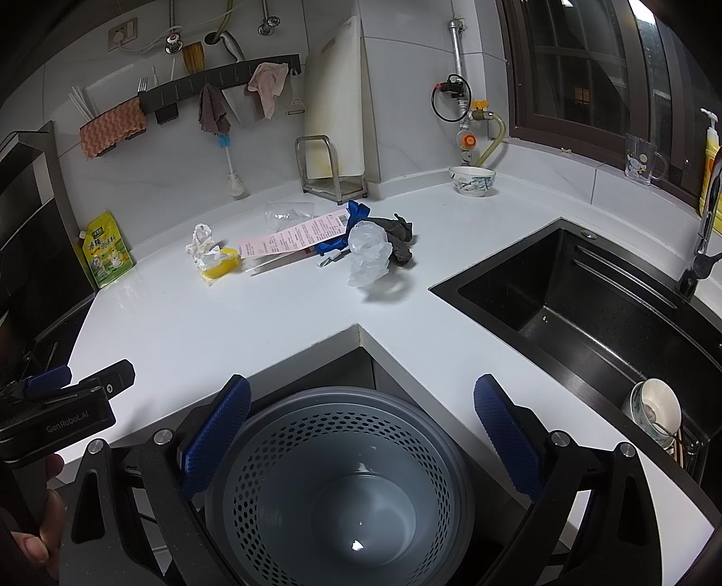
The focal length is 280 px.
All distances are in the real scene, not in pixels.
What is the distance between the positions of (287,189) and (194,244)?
1.229ft

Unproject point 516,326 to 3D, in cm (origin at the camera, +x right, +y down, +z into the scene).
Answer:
(30.6, 3.7, 49.2)

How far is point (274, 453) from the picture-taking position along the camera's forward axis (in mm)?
311

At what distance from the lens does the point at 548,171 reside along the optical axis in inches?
20.03

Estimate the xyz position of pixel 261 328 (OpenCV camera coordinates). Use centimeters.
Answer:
(-11.4, 2.4, 30.2)

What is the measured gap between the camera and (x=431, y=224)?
47.7 cm

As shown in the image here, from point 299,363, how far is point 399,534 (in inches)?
13.12

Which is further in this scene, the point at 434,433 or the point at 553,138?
the point at 553,138

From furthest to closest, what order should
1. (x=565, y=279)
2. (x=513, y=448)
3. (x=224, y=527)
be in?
(x=565, y=279) > (x=224, y=527) > (x=513, y=448)

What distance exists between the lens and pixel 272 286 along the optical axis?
1.210 ft

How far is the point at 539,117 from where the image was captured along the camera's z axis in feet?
1.770

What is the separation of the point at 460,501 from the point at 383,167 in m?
0.636

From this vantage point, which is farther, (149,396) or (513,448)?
(149,396)

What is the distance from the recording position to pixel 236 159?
610 mm

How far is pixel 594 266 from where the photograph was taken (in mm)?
407

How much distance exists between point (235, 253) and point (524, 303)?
0.533 meters

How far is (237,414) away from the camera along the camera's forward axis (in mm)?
94

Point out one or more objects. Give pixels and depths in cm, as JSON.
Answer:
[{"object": "black sink", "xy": [587, 307], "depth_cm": 44.9}, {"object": "yellow dish", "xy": [221, 268], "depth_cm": 41.1}, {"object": "blue wrapper", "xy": [357, 212], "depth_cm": 39.0}, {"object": "pink slip", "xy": [293, 235], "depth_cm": 41.6}, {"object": "grey perforated bin", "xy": [343, 487], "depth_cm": 41.5}, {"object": "small bowl", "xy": [472, 179], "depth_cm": 54.8}]
